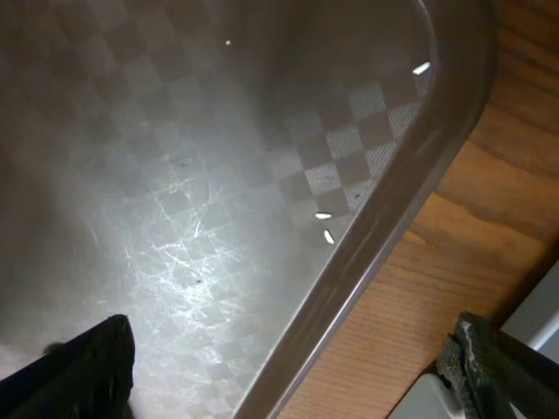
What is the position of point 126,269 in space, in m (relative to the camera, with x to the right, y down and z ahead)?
(-0.072, 0.028, 0.179)

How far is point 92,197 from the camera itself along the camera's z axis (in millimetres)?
164

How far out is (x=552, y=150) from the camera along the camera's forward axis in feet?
0.495

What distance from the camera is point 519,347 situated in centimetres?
7.1

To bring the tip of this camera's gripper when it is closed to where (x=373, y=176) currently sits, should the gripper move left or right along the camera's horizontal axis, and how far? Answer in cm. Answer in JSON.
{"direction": "right", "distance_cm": 3.7}

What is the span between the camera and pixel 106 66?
14.1cm

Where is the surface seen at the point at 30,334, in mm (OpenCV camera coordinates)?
(-130, 65, 198)

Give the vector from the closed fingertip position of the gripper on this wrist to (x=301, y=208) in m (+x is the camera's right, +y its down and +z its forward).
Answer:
(0.008, -0.035, 0.068)

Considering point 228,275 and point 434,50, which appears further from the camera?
point 228,275

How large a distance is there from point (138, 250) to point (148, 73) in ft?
0.259

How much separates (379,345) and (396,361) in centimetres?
1.6

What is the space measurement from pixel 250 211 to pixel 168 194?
0.036 metres

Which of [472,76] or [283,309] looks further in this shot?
[283,309]

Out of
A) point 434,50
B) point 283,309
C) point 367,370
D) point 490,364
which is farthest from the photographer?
point 367,370

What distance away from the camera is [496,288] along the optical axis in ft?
0.593

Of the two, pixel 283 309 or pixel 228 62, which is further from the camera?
pixel 283 309

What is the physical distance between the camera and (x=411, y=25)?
0.131m

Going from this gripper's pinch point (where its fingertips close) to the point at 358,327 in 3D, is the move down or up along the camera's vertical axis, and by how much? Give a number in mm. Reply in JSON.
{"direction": "down", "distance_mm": 27}

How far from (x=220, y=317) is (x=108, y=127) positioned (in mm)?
102

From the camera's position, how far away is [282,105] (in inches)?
5.70

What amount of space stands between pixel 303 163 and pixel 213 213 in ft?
0.147

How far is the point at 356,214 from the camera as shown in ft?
0.535

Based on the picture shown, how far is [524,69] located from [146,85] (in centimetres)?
14.2

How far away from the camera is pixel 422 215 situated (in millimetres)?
166

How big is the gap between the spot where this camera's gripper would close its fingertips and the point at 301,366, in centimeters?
10.6

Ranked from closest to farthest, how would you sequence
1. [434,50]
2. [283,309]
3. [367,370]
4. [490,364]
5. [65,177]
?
[490,364] → [434,50] → [65,177] → [283,309] → [367,370]

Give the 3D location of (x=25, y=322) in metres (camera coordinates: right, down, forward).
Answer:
(-0.131, 0.058, 0.195)
